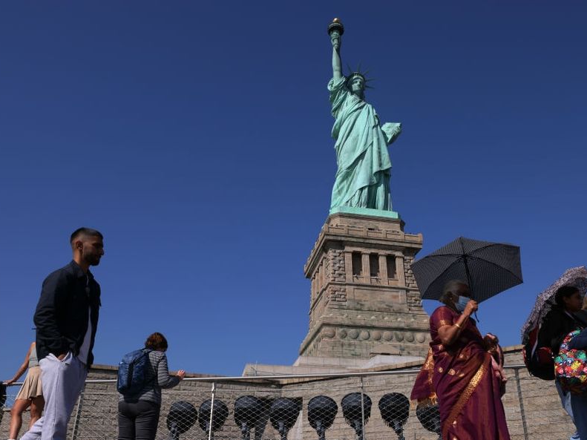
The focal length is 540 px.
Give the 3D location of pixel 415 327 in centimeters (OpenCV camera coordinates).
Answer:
(573, 502, 2508)

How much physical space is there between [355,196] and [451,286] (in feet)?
81.6

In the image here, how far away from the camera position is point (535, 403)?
955 centimetres

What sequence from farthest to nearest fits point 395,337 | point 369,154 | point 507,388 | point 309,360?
1. point 369,154
2. point 395,337
3. point 309,360
4. point 507,388

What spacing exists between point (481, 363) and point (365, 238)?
2301 cm

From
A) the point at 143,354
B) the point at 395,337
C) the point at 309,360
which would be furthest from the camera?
the point at 395,337

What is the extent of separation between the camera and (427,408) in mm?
8153

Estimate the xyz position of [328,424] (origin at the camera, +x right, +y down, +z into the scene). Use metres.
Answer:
(0.56, 3.23, 8.53)

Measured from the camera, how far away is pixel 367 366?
18094mm

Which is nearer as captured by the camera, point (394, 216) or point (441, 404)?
point (441, 404)

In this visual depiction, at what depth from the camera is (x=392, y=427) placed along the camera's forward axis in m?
8.35

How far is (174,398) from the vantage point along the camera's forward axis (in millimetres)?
11747

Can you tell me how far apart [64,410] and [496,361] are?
10.7ft

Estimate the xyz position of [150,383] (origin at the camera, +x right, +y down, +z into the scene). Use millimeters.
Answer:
(-1451, 1663, 5481)

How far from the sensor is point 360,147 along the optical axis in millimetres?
30436

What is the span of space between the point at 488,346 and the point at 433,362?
1.58 ft

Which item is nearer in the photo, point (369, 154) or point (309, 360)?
point (309, 360)

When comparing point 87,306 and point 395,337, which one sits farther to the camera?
point 395,337

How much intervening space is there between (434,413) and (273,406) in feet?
8.19

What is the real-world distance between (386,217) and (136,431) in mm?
24198

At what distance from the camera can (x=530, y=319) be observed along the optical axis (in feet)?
16.1

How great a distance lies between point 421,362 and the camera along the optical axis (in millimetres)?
12072

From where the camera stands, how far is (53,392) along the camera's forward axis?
3.47m
